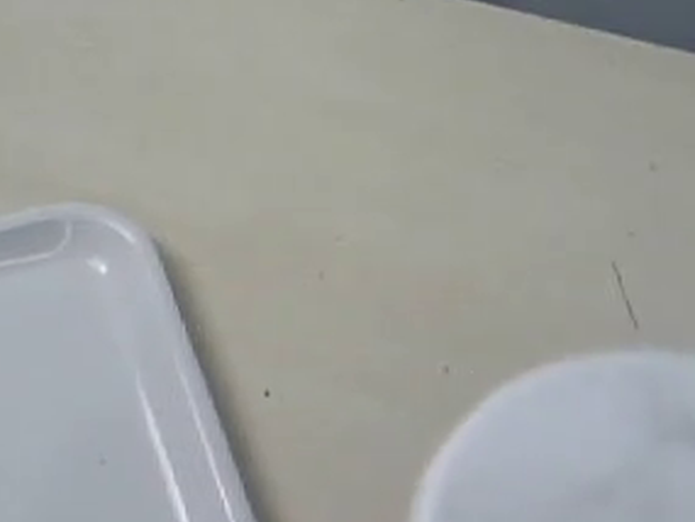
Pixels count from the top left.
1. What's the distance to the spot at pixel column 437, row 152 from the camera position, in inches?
16.8
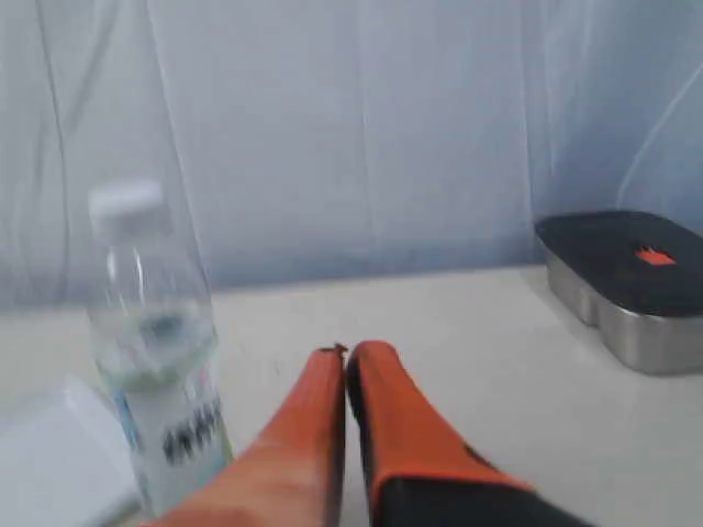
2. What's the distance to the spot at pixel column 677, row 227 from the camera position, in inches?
23.2
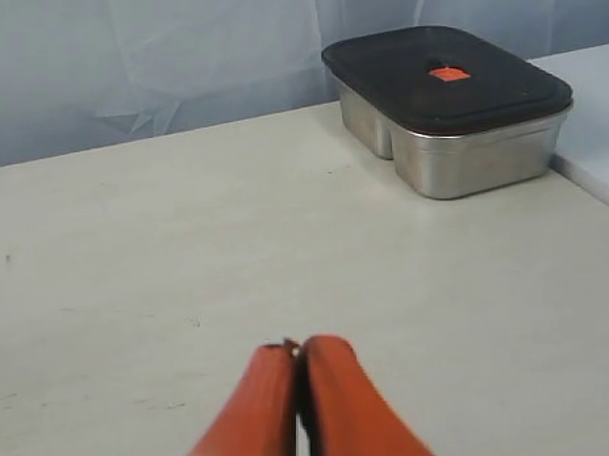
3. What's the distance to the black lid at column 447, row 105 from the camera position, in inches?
19.5
